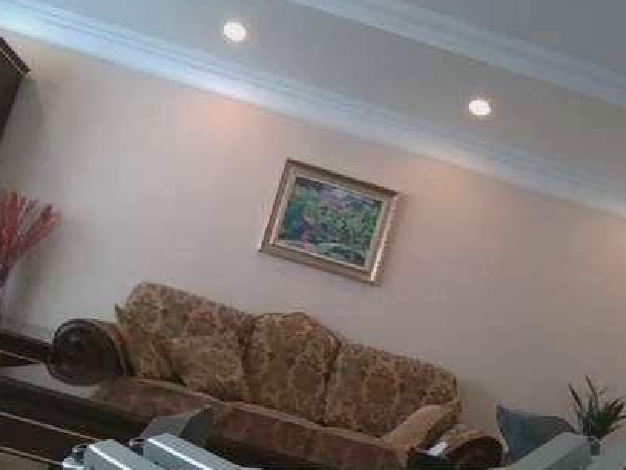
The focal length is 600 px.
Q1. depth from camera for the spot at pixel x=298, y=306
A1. ~385 cm

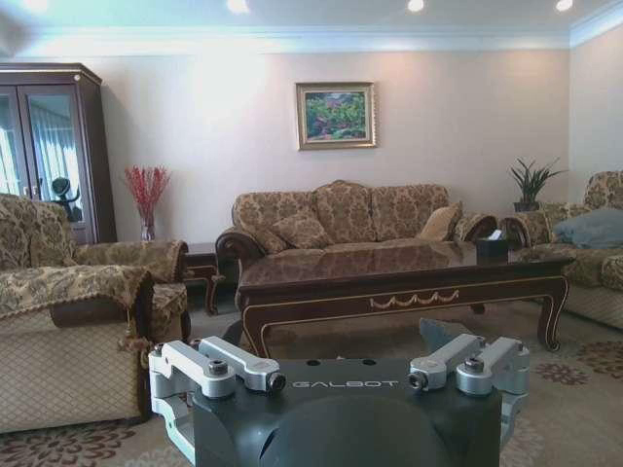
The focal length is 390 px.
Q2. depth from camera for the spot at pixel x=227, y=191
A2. ~371 cm

